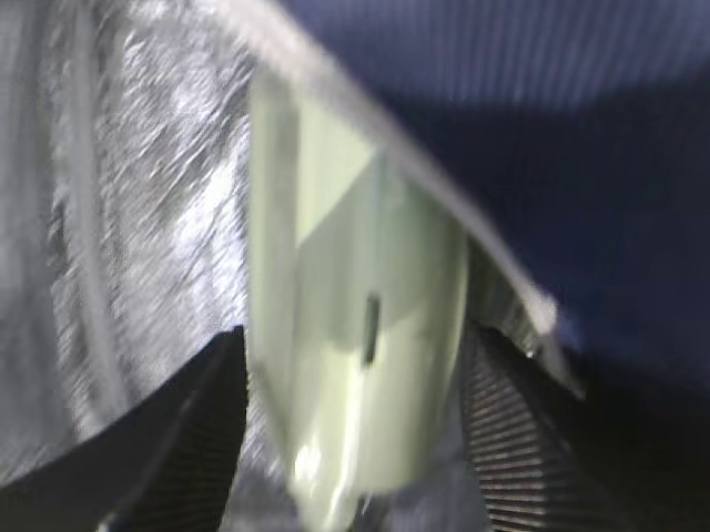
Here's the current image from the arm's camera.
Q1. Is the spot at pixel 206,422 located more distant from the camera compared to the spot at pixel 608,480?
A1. yes

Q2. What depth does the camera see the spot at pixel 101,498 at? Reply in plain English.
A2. Around 61 millimeters.

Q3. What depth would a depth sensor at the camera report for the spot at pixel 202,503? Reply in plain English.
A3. Somewhere near 89 millimeters.

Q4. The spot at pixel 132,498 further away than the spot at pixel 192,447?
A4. no

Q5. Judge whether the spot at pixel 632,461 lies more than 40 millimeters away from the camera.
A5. yes

